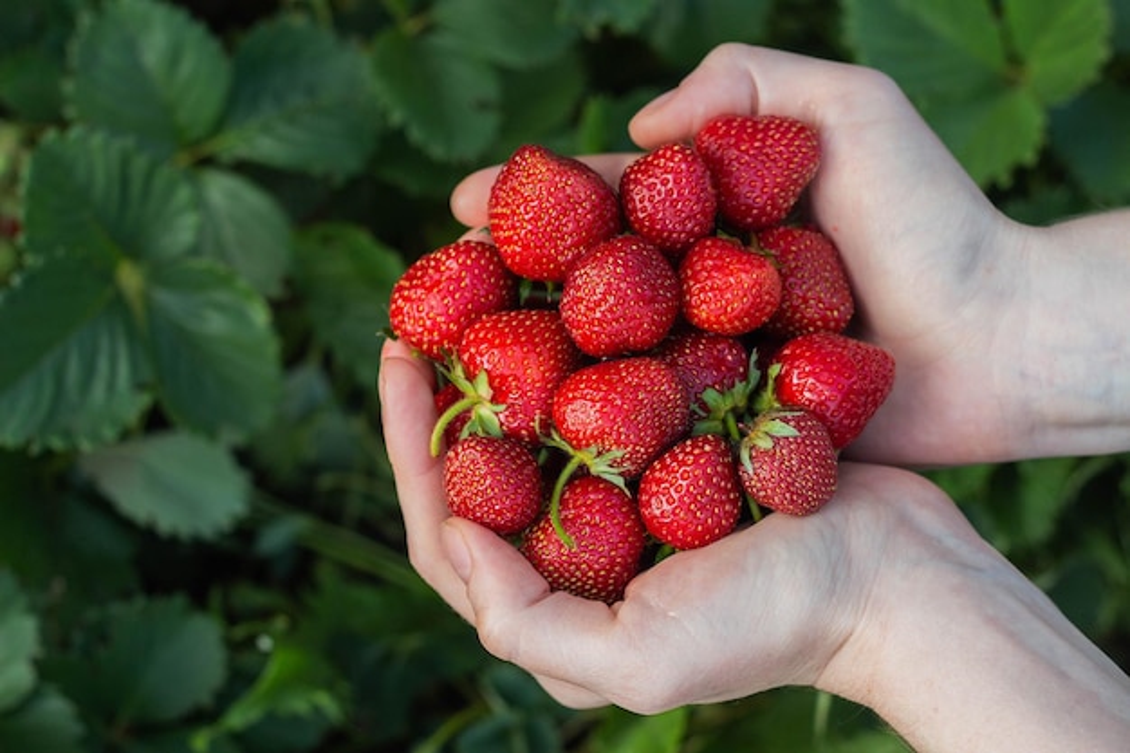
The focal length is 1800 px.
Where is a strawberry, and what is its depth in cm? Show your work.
Pixel: (511, 372)
Edge pixels: (434, 452), (553, 311)
Size in the image = √((553 − 434)² + (452 − 311)²) = 185 px
Physical size ≈ 4.3 cm
Depth = focal length × physical size / size in the image = 1800 × 4.3 / 185 = 41.8 cm
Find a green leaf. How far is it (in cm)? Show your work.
Pixel: (212, 349)
Edge pixels: (177, 262), (246, 434)
Size in the image = √((246 − 177)² + (434 − 262)²) = 185 px
Physical size ≈ 5.3 cm
Depth = focal length × physical size / size in the image = 1800 × 5.3 / 185 = 51.6 cm
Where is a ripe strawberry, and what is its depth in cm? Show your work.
Pixel: (549, 212)
Edge pixels: (506, 264), (587, 167)
Size in the image = √((587 − 506)² + (264 − 167)²) = 126 px
Physical size ≈ 3.0 cm
Depth = focal length × physical size / size in the image = 1800 × 3.0 / 126 = 42.9 cm
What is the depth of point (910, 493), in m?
0.426
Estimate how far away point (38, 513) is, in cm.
55.3
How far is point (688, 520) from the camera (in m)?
0.402
